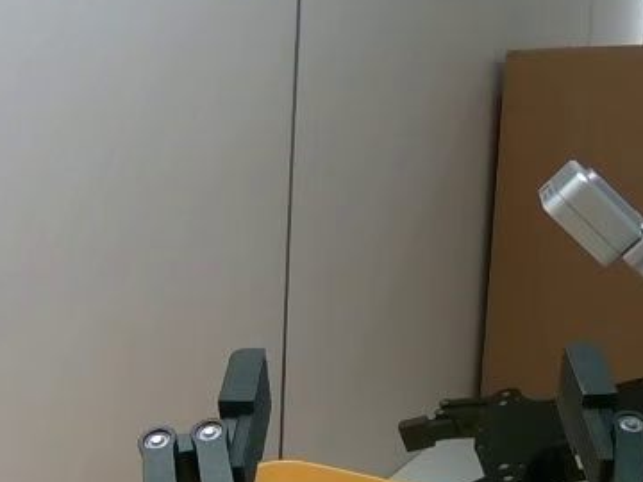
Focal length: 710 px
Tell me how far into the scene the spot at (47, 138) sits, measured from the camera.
about 38.7 cm
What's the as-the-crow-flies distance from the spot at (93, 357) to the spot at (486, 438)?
about 23.3 cm
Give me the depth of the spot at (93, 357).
about 42.9 cm
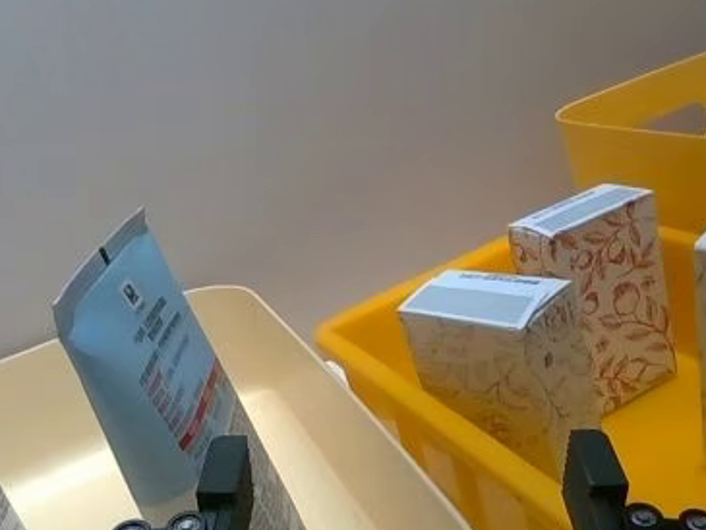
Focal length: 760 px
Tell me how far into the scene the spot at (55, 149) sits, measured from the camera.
about 42.6 cm
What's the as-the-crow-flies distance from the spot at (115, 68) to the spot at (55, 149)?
about 5.5 cm
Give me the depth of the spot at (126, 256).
about 22.2 cm
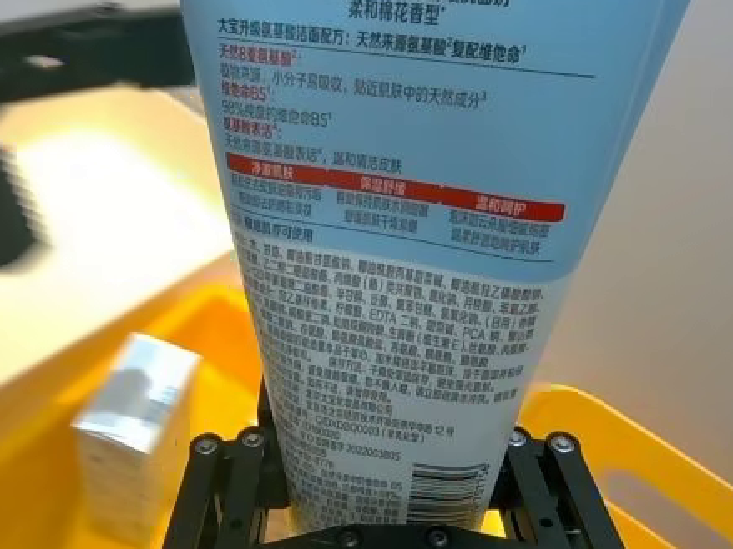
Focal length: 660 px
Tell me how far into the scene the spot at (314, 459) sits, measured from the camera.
about 13.0 cm
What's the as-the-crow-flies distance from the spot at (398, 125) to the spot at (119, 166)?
about 53.3 cm
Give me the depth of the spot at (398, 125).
about 8.6 cm
